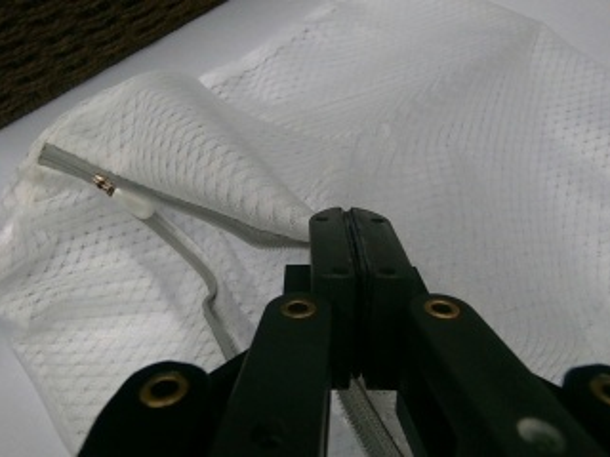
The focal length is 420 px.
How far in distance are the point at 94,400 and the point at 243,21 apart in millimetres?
256

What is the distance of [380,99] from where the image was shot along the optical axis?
0.257 meters

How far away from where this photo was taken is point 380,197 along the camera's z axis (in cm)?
22.5

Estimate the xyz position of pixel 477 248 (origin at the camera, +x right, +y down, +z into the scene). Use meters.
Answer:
(0.088, 0.010, 0.211)

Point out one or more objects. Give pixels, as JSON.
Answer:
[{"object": "white mesh laundry bag", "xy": [498, 143]}]

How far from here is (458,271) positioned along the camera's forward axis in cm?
20.5

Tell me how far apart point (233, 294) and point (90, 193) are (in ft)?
0.305

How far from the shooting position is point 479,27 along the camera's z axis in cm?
28.6

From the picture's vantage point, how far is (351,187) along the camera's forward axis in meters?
0.227

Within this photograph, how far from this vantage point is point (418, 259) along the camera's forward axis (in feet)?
0.682

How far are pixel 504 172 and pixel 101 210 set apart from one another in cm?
22.0

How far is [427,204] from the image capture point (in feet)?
0.729

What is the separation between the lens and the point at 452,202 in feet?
0.730

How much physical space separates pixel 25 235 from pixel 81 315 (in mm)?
53

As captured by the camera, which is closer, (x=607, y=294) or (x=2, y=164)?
(x=607, y=294)

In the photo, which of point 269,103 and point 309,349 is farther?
point 269,103

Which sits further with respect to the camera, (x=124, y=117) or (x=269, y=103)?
(x=269, y=103)

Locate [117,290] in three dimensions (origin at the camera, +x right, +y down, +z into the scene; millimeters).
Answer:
(-93, 31, 206)
